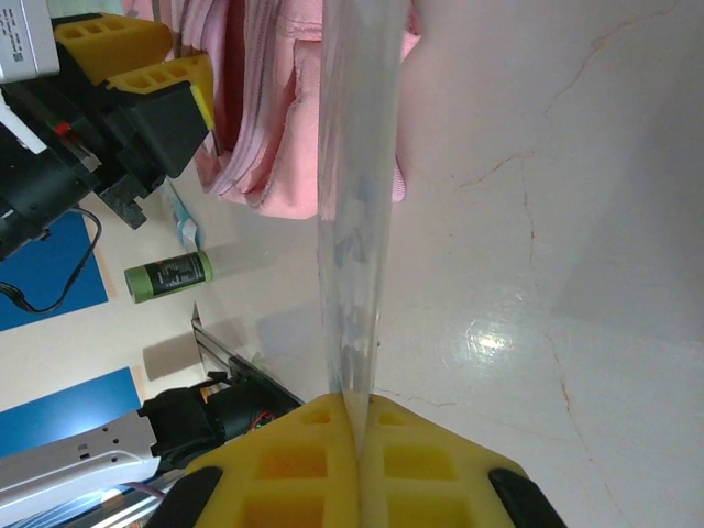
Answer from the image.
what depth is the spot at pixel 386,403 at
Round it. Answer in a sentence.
Seen from the camera, the spot at pixel 386,403 lies at a depth of 0.09 m.

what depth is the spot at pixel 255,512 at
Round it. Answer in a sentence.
Seen from the camera, the spot at pixel 255,512 lies at a depth of 0.06 m.

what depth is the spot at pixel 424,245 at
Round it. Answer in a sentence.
Seen from the camera, the spot at pixel 424,245 lies at a depth of 0.25 m.

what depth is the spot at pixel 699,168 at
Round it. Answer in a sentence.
Seen from the camera, the spot at pixel 699,168 lies at a depth of 0.13 m.

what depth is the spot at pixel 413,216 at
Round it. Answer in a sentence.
Seen from the camera, the spot at pixel 413,216 lies at a depth of 0.25 m.

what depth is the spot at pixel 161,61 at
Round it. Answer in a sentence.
Seen from the camera, the spot at pixel 161,61 lies at a depth of 0.26 m.

